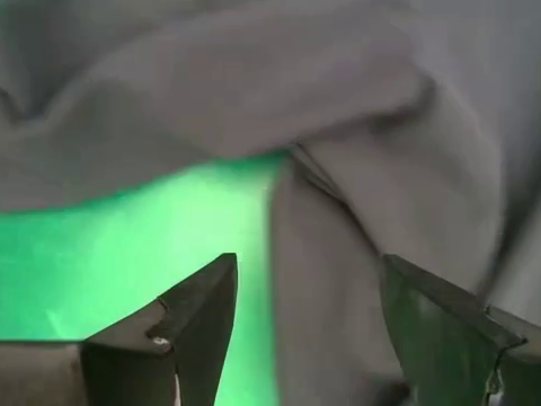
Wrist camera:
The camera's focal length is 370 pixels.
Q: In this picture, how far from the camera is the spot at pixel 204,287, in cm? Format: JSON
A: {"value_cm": 8.0}
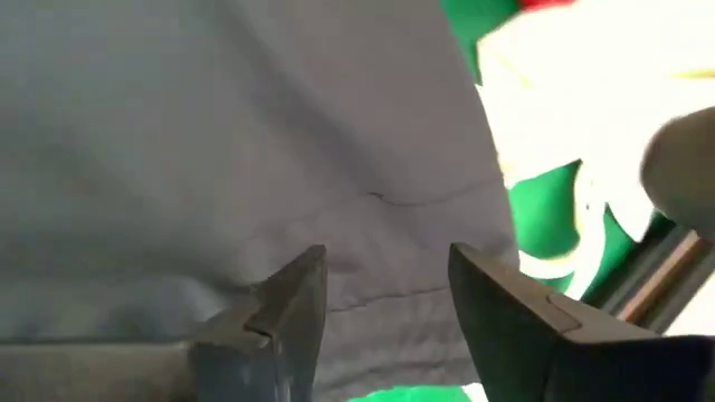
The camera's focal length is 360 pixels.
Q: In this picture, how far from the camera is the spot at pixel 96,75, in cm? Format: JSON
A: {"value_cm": 15.3}
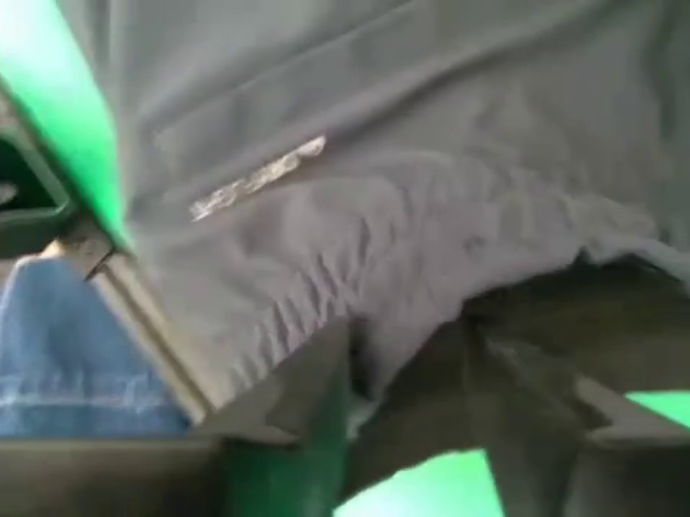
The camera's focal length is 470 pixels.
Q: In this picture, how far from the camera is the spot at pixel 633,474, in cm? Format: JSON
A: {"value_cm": 4.8}
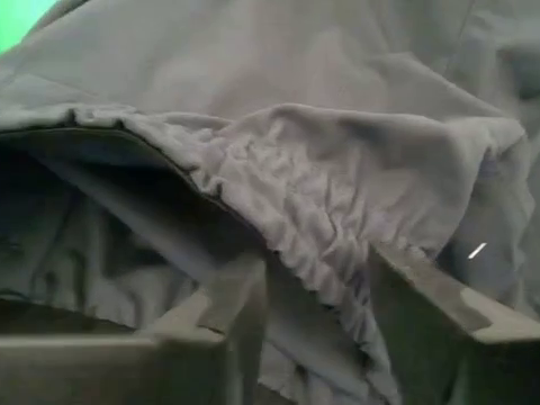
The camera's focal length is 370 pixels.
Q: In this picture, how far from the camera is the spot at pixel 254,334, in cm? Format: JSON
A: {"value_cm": 8.2}
